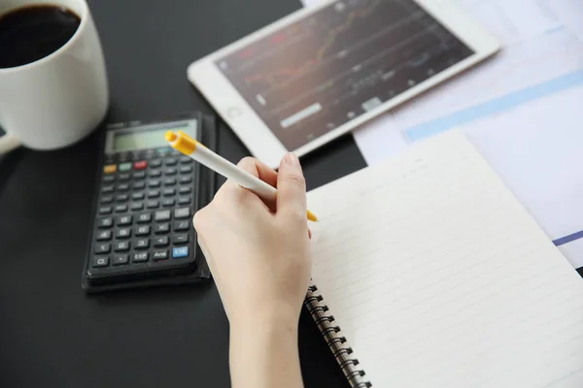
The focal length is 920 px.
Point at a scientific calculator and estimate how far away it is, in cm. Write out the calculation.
Position in the image: (147, 208)
Endpoints: (131, 285), (166, 122)
Size in pixels = √((166 - 131)² + (285 - 122)²) = 167 px
Real size ≈ 13.5 cm
Depth = focal length · real size / size in pixels = 920 · 13.5 / 167 = 74.4 cm
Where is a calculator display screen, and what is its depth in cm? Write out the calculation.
Position in the image: (142, 139)
Endpoints: (114, 144), (188, 131)
Size in pixels = √((188 - 114)² + (144 - 131)²) = 75 px
Real size ≈ 6.6 cm
Depth = focal length · real size / size in pixels = 920 · 6.6 / 75 = 81.0 cm
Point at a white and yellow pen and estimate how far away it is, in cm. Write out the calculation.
Position in the image: (223, 166)
Endpoints: (167, 133), (317, 220)
Size in pixels = √((317 - 167)² + (220 - 133)²) = 173 px
Real size ≈ 12.0 cm
Depth = focal length · real size / size in pixels = 920 · 12.0 / 173 = 63.8 cm
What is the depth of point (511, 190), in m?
0.735
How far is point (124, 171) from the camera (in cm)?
77.7
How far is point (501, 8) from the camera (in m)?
0.860
